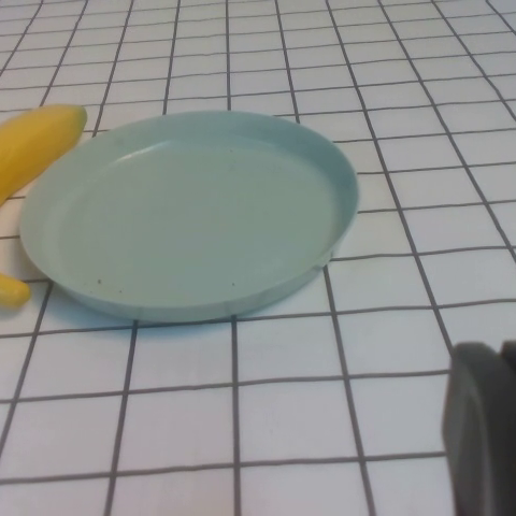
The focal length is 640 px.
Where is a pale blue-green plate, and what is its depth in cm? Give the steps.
Position in the image: (192, 215)
Opposite edges: (22, 216), (353, 216)
Apparent span = 353 - 22 = 331 px
True span ~ 18.0 cm
Depth = focal length * true span / apparent span = 640 * 18.0 / 331 = 34.8 cm
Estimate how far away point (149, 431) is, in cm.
26.5
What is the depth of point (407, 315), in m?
0.31
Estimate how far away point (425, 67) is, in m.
0.52
